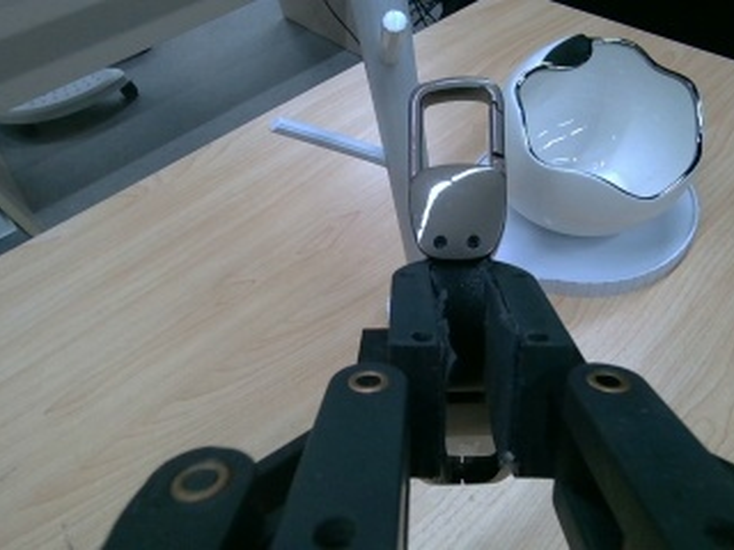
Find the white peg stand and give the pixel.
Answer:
(381, 127)

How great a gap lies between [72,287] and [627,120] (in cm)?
43.5

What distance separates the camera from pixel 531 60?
298mm

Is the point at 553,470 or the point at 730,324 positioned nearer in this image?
the point at 553,470

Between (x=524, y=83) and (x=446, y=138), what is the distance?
149mm

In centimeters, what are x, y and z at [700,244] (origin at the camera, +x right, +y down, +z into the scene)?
(23.2, -2.2, 32.7)

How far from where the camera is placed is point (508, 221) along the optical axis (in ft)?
1.147

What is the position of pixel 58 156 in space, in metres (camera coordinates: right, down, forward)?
(-0.930, -0.358, 1.570)

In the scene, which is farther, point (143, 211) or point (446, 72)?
point (446, 72)

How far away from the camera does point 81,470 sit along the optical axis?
1.001ft

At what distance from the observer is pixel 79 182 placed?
1.472 meters

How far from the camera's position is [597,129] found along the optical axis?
1.145 feet

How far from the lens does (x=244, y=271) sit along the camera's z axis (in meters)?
0.382

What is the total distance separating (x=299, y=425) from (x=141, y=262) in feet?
0.661

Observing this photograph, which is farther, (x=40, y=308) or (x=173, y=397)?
(x=40, y=308)

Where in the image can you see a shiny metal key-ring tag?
(455, 195)

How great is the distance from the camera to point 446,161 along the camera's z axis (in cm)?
42.3

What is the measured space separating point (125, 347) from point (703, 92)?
52.4 cm

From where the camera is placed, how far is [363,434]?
2.46 inches
